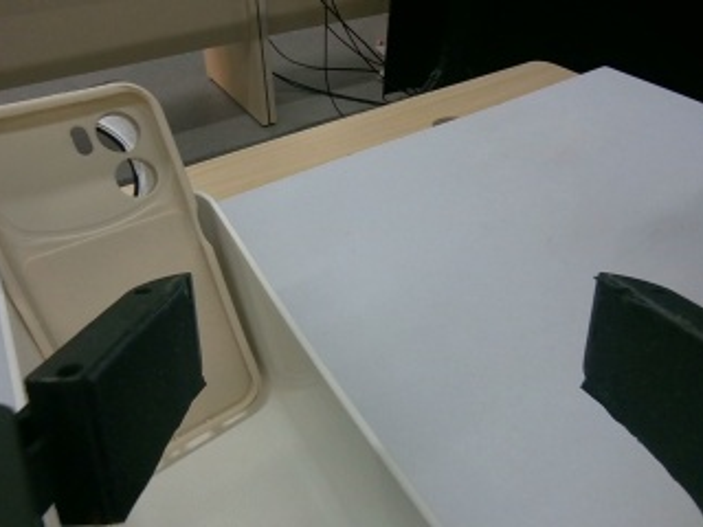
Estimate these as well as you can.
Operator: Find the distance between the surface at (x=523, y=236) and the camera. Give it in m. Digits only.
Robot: 0.370
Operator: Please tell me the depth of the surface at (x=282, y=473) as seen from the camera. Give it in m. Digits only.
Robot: 0.234
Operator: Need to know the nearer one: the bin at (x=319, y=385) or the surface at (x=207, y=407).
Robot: bin at (x=319, y=385)
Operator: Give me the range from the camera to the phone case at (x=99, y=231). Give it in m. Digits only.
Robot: 0.221
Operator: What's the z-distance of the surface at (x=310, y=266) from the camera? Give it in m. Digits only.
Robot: 0.341
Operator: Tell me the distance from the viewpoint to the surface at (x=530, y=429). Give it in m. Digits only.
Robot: 0.253
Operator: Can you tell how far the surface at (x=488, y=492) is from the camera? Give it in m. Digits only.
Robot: 0.229
